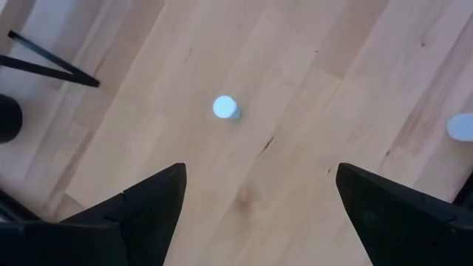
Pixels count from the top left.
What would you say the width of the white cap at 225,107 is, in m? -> 0.029 m.
